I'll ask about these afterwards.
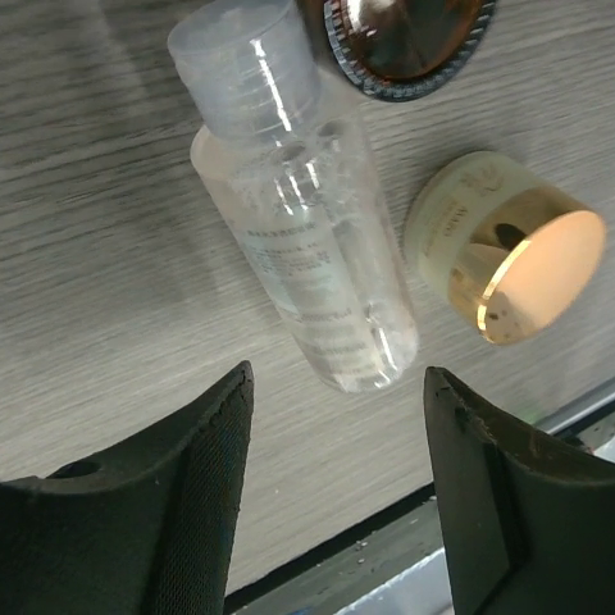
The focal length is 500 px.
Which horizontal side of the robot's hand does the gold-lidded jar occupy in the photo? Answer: right
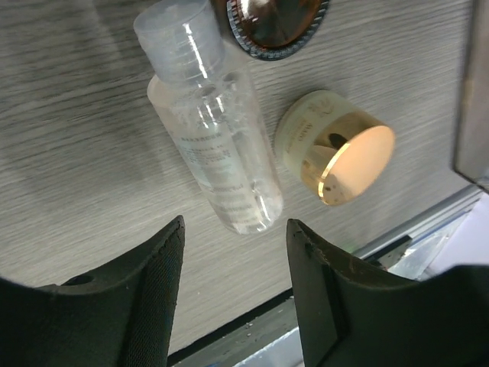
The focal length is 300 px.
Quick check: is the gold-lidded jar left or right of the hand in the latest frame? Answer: right
